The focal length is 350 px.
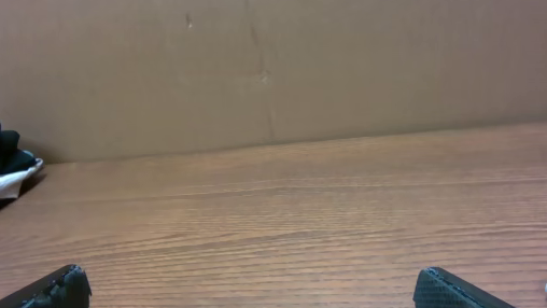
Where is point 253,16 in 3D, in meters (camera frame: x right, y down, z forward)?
(-0.032, -0.213, 0.541)

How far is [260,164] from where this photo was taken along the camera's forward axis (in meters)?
0.59

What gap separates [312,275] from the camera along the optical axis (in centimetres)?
34.8

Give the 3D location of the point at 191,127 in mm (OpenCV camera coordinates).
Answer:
(-156, -50, 653)

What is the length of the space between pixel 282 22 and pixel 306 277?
38.0cm

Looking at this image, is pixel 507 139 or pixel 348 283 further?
pixel 507 139

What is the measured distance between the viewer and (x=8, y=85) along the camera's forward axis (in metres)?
0.66

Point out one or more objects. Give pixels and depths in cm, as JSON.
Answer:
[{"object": "brown cardboard wall", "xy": [265, 50], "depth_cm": 56.6}]

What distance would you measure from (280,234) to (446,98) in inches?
14.35

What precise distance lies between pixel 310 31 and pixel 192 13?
0.19 m

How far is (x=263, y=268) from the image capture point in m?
0.36

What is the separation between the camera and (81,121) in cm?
68.0

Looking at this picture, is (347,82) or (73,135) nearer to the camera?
(347,82)

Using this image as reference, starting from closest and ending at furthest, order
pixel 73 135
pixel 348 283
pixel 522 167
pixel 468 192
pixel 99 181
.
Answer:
pixel 348 283, pixel 468 192, pixel 522 167, pixel 99 181, pixel 73 135

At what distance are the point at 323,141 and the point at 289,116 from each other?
7.6cm

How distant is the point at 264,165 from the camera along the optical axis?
0.58 m

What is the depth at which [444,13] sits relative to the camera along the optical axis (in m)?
0.52

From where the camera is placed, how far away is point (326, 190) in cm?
48.4
